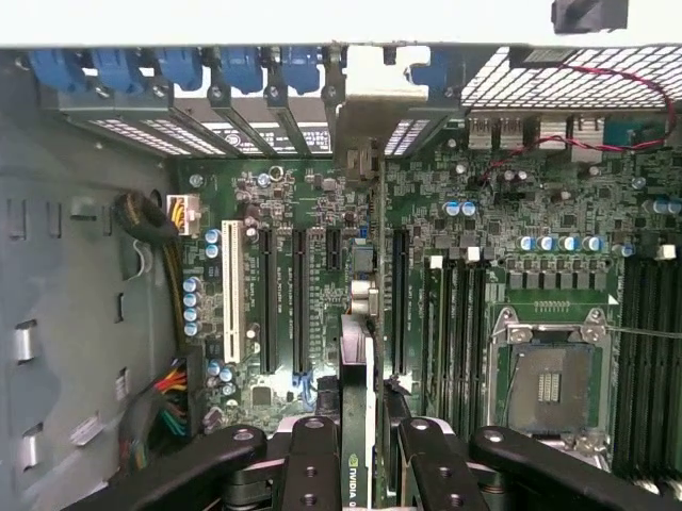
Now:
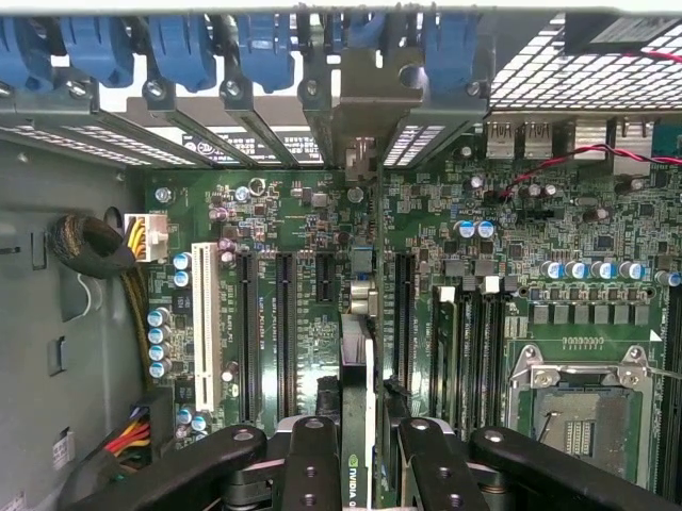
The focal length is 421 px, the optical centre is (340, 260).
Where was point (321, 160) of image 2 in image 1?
[330, 151]
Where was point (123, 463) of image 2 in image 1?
[168, 400]
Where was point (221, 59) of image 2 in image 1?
[265, 70]
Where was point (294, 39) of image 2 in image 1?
[319, 56]
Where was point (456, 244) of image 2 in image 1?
[444, 221]
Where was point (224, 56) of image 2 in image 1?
[267, 68]
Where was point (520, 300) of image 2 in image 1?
[498, 270]
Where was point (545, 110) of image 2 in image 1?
[514, 108]
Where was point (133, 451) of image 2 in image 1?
[174, 394]
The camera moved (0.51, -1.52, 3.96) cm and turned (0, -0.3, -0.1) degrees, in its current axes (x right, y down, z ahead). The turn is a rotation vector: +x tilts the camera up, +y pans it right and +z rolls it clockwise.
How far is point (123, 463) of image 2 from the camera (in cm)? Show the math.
Same point in image 1: (168, 400)
Lens distortion: small
With the camera's turn undone = (168, 400) rotated by (0, 0.3, 0.1) degrees = (170, 399)
Disparity in y = 399 − 463 = -64 px
Pixels from centre = 399 − 260 = 139 px
Depth = (focal length × move down − pixels from centre × move ahead) ÷ disparity = (421 × (-1.52) − 139 × 3.96) ÷ (-64) = (-639.92 − 550.44) ÷ (-64) = -1190.36 ÷ (-64) = 18.6 cm
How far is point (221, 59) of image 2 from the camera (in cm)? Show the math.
Same point in image 1: (265, 70)
Lens distortion: small
With the camera's turn undone = (265, 70) rotated by (0, 0.3, 0.1) degrees = (268, 70)
Disparity in x = 268 − 221 = 47 px
Pixels from centre = 268 − 340 = -72 px
Depth = (focal length × move right − pixels from centre × move ahead) ÷ disparity = (421 × 0.51 − (-72) × 3.96) ÷ 47 = (214.71 − (-285.12)) ÷ 47 = 499.83 ÷ 47 = 10.6 cm
